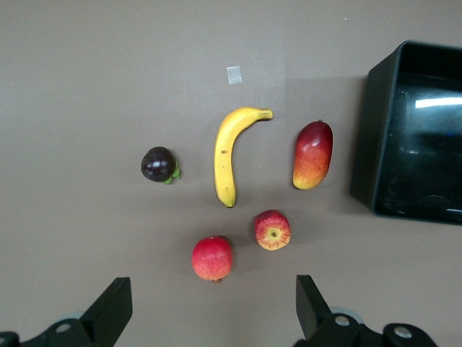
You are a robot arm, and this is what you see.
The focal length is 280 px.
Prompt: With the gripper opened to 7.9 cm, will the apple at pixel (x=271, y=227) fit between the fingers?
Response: yes

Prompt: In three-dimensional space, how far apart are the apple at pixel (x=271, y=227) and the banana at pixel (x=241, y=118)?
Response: 19.3 cm

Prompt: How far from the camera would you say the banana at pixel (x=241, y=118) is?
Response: 47.9 cm

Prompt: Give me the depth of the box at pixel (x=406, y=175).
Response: 51.5 cm

